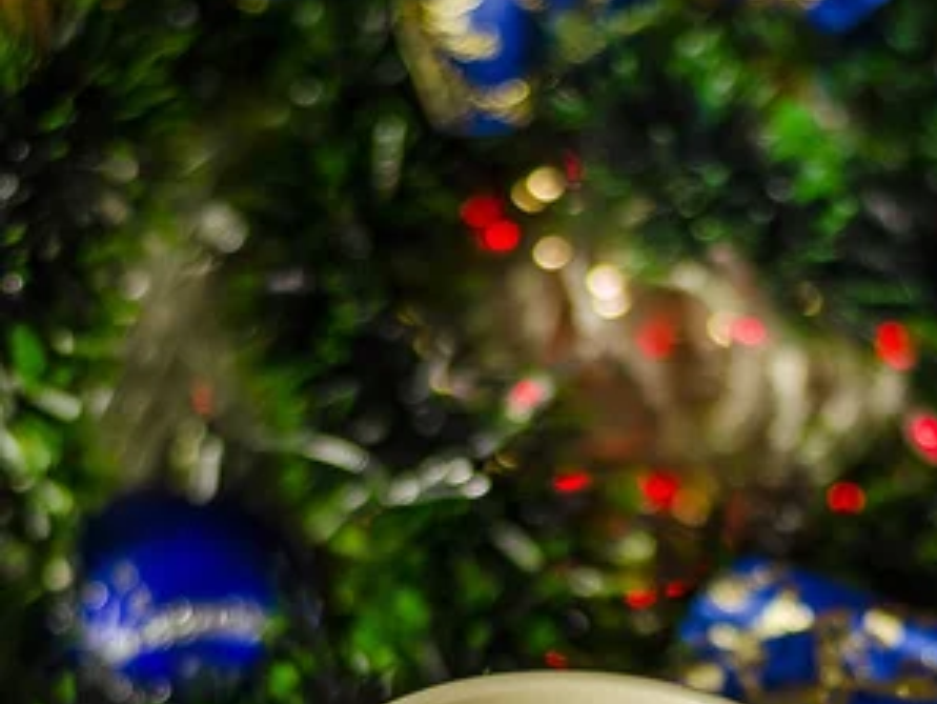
**Question:** Give me the depth of the spot at column 339, row 456.
(A) 25.3 in
(B) 47.0 in
(C) 87.4 in
**Answer:** A

**Question:** Please tell me the depth of the spot at column 52, row 497 as seen from the camera.
(A) 13.7 in
(B) 23.9 in
(C) 7.8 in
**Answer:** B

**Question:** Tell me the distance between the camera and the blue ornament ball.
(A) 23.6 in
(B) 70.3 in
(C) 48.8 in
(D) 34.0 in
**Answer:** A

**Question:** Depth of the spot at column 424, row 607 from the viewer?
(A) 14.7 in
(B) 41.5 in
(C) 24.7 in
(D) 69.8 in
**Answer:** C

**Question:** Is the spot at column 143, row 23 in excess of 10 in from the lens?
(A) Yes
(B) No
**Answer:** A

